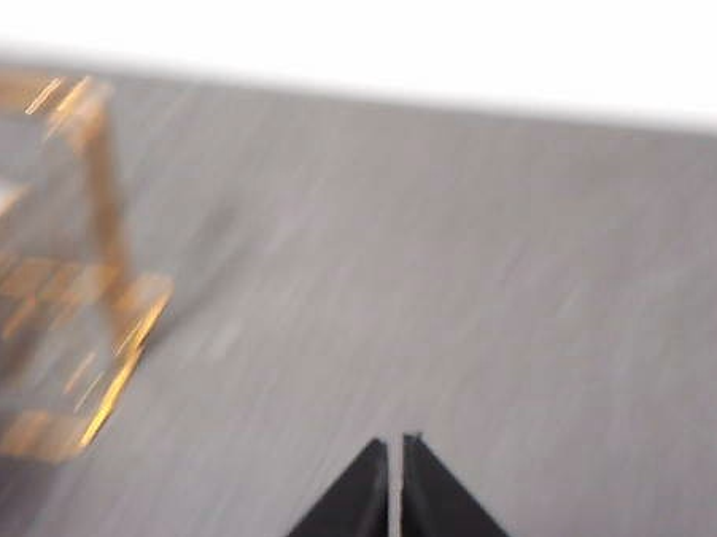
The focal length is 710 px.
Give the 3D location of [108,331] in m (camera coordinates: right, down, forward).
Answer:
(-0.149, 0.038, 0.436)

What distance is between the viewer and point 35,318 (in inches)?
17.65

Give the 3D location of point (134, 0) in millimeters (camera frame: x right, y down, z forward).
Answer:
(-204, -244, 675)

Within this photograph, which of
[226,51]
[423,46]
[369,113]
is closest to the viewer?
[369,113]

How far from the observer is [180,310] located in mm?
439

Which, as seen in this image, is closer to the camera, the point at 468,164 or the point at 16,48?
the point at 468,164

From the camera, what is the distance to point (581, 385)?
0.370 meters

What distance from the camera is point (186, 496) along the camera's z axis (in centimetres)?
36.3

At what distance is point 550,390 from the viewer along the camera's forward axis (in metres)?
0.371

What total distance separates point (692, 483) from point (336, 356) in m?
0.192

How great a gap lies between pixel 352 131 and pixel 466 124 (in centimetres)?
8.8

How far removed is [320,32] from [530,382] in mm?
403

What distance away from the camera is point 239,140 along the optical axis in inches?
21.90

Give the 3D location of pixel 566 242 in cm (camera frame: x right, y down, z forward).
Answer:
(12.7, -1.6, 43.4)

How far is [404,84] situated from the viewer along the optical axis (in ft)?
2.061

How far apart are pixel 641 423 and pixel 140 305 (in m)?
0.295

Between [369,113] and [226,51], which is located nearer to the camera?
[369,113]

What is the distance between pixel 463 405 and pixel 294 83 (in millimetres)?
359

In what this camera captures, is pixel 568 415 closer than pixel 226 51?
Yes

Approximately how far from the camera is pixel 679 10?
56.5 centimetres

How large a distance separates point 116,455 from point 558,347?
0.799 feet

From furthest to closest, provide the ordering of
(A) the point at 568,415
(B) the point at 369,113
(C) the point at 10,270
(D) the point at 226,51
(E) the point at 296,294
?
(D) the point at 226,51 → (B) the point at 369,113 → (C) the point at 10,270 → (E) the point at 296,294 → (A) the point at 568,415

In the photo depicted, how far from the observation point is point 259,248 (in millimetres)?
463
